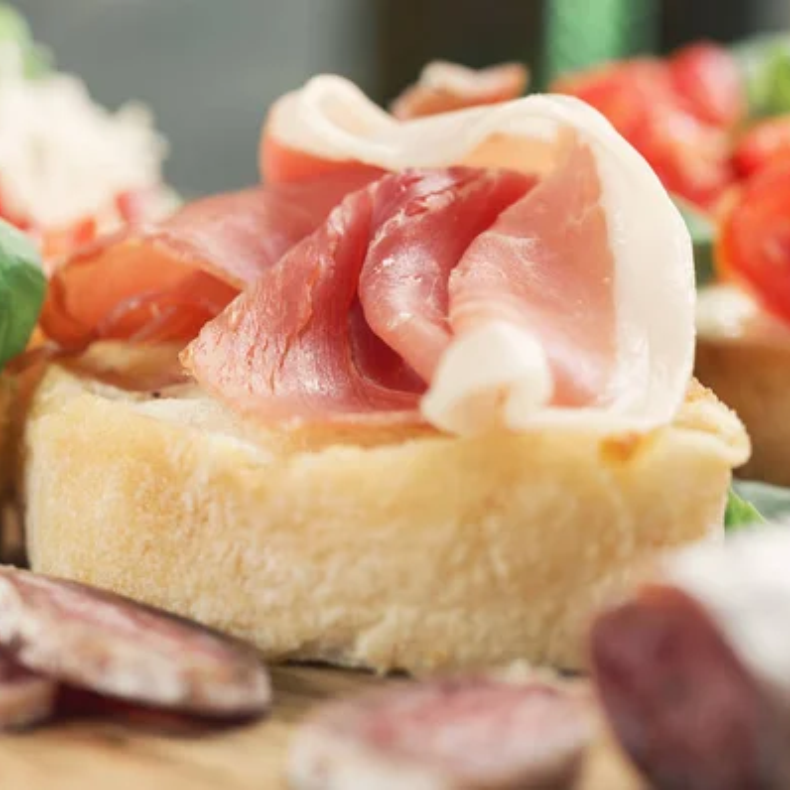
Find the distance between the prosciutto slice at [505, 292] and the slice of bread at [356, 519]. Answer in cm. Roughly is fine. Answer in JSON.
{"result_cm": 3}
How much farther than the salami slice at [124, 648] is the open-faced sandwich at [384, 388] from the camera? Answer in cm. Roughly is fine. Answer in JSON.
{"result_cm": 3}
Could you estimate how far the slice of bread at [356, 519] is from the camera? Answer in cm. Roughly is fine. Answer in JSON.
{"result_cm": 21}
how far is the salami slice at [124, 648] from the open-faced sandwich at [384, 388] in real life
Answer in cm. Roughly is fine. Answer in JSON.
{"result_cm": 5}
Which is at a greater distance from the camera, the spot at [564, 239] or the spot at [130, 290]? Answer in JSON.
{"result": "spot at [130, 290]"}
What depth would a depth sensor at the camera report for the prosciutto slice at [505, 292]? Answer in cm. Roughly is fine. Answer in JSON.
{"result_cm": 22}
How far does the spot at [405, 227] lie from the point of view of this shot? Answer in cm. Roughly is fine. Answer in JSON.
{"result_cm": 23}
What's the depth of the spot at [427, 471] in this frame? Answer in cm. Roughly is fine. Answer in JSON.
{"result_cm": 21}
